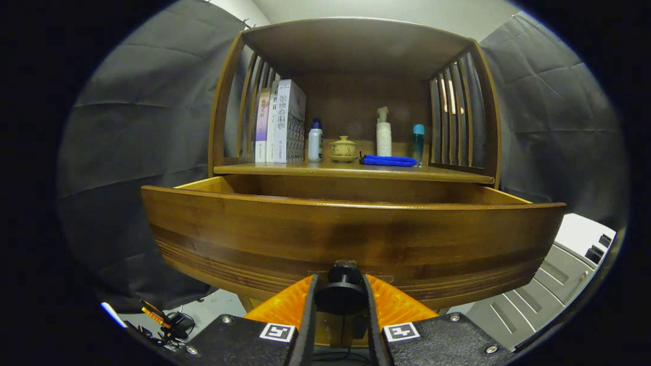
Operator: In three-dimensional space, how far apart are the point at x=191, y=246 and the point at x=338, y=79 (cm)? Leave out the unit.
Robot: 68.1
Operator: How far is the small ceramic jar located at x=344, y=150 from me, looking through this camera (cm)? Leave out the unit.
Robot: 51.7
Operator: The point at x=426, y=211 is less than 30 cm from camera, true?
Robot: yes
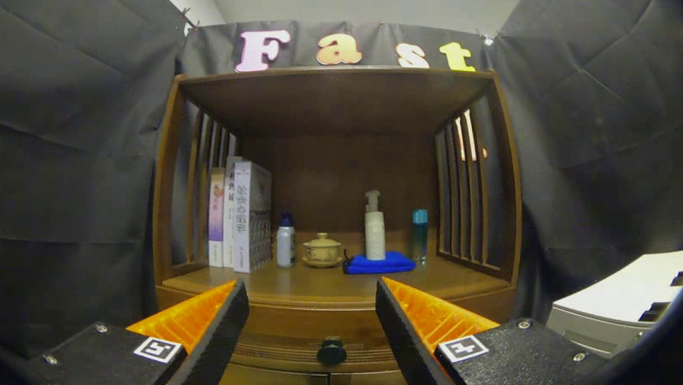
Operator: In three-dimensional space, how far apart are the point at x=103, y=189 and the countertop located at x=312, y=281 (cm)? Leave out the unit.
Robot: 81.1
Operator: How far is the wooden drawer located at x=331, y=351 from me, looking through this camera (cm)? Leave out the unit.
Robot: 28.5
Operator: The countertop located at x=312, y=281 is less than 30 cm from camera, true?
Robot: no
